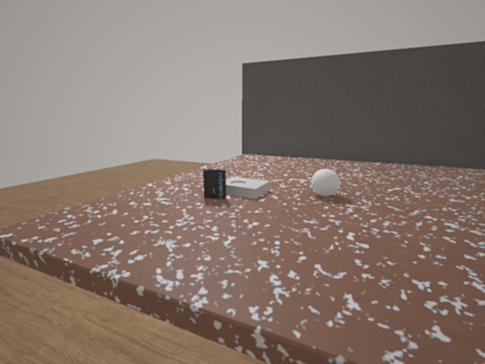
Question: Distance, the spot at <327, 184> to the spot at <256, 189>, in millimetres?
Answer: 141 millimeters.

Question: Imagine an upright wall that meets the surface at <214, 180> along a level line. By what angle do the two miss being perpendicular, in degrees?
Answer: 90°.

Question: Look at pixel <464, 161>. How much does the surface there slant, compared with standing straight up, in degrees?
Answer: 0°.

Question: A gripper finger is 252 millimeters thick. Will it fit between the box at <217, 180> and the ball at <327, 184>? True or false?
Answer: False.

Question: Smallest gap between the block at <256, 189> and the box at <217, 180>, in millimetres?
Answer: 23 millimeters.

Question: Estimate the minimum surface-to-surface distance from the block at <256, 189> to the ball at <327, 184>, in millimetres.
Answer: 91 millimeters.

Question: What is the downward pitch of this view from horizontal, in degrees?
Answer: 14°.

